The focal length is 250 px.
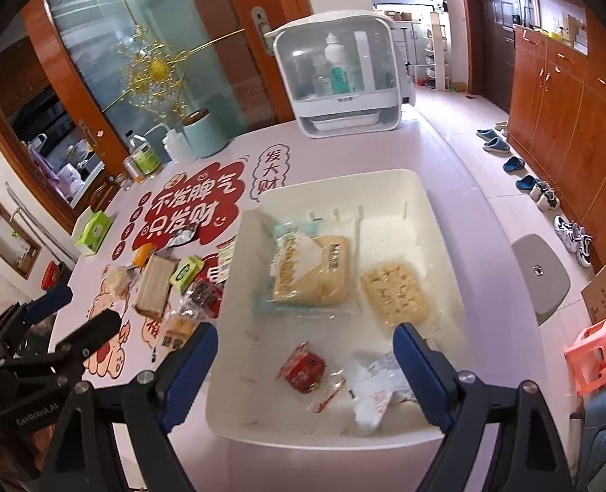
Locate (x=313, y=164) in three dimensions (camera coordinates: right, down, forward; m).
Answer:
(0.022, -0.174, 0.512)

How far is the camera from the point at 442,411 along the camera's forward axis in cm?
6.1

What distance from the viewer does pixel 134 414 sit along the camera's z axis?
5.1cm

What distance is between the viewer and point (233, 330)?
0.856 feet

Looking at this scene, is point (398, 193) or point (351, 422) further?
point (398, 193)

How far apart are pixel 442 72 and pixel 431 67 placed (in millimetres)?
142

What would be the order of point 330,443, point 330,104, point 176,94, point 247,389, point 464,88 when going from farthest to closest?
1. point 464,88
2. point 176,94
3. point 330,104
4. point 247,389
5. point 330,443

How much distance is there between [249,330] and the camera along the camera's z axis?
0.957ft

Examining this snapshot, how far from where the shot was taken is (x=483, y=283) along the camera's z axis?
10.56 inches

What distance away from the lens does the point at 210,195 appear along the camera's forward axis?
1.800 ft

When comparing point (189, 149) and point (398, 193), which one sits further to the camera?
point (189, 149)

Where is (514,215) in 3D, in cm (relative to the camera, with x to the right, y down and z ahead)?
(122.2, -19.3, 106.1)

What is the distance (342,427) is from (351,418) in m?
0.01

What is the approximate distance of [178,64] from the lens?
53.6 centimetres

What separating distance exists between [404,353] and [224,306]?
20.2 cm

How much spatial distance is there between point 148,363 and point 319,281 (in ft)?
1.03

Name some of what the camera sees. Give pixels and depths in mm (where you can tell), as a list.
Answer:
- white bin [411, 187]: 309 mm
- pink stool [600, 353]
- grey stool [541, 277]
- pale cracker pack [395, 294]: 269 mm
- big bread pack [311, 275]: 316 mm
- small red snack [303, 370]: 242 mm

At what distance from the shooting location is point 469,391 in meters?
0.06
